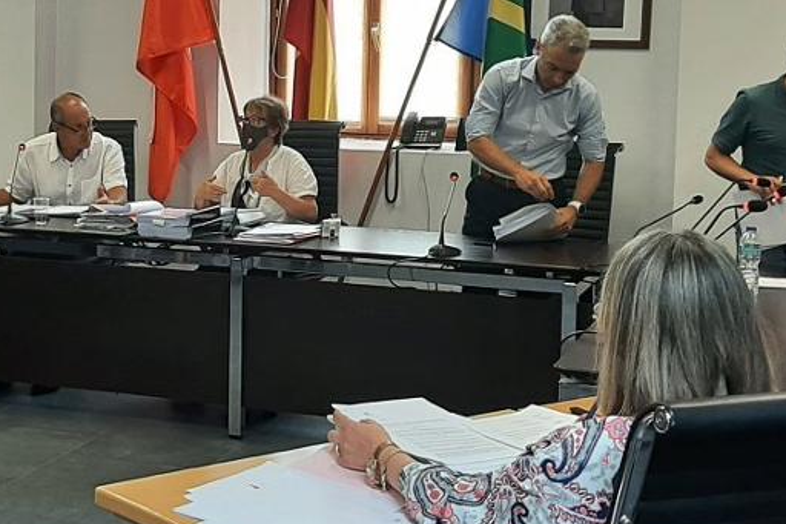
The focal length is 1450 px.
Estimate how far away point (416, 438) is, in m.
2.27
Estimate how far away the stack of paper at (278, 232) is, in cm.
507.4
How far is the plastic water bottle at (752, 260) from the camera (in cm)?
384.8
